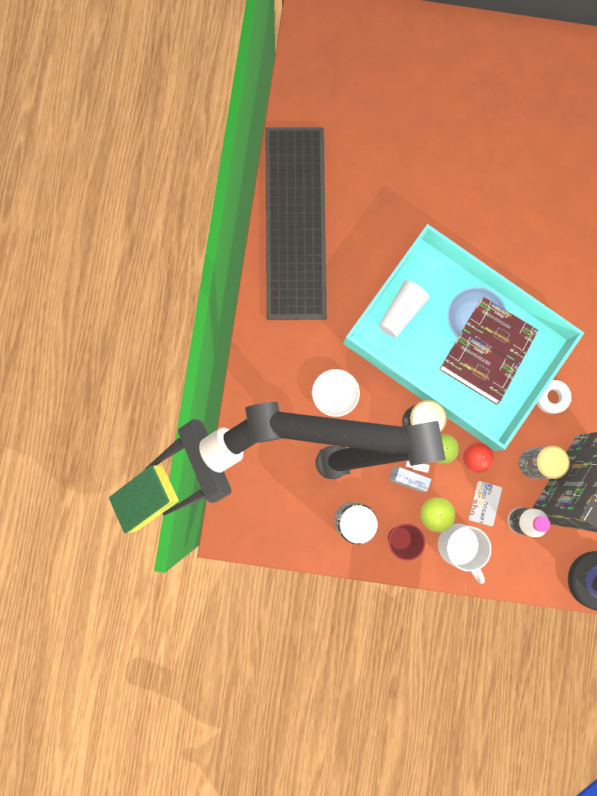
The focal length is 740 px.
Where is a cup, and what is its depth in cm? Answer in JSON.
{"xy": [403, 308], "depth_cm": 155.8}
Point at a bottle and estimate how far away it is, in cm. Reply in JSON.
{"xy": [528, 521], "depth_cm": 146.9}
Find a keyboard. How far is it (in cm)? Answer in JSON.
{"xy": [295, 224], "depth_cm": 162.3}
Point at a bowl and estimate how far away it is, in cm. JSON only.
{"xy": [336, 392], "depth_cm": 159.5}
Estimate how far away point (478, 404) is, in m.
1.600
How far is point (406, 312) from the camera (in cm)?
156.0
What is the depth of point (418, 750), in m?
2.300
